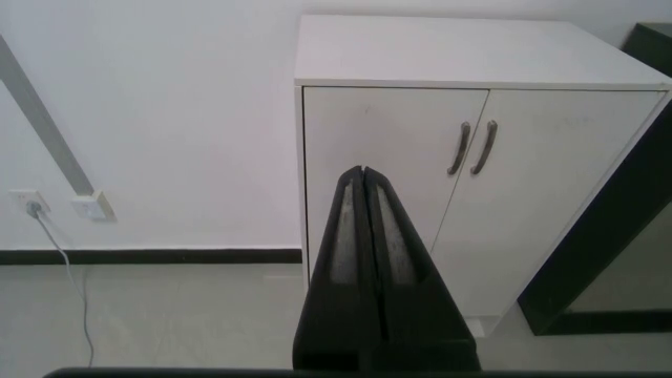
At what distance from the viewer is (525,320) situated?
0.96 m

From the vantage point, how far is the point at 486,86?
414 mm

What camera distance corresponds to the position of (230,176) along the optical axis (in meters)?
0.83

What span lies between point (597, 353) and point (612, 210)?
0.51 meters

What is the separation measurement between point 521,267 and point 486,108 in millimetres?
407

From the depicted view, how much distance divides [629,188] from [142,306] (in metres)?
1.18

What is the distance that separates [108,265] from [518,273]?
44.02 inches

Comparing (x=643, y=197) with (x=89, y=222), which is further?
(x=89, y=222)

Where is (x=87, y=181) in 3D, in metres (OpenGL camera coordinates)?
(-0.596, 0.030, -0.814)

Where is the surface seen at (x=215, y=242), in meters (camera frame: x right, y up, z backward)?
(-0.349, -0.141, -0.992)

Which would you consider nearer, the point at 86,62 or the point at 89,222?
the point at 86,62

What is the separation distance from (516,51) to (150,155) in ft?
2.45

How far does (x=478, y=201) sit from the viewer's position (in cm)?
55.5

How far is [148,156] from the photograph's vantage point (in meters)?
0.78

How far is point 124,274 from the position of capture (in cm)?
101.2

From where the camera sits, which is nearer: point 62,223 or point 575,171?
point 575,171

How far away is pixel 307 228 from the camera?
0.56m

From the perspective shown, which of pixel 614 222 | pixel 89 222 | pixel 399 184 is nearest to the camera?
pixel 399 184

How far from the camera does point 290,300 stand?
38.57 inches

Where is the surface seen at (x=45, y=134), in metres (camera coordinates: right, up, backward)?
(-0.609, 0.123, -0.711)

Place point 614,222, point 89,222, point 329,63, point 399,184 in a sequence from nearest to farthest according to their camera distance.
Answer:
point 329,63
point 399,184
point 614,222
point 89,222

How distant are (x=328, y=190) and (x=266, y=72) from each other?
297mm

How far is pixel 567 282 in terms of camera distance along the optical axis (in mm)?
782
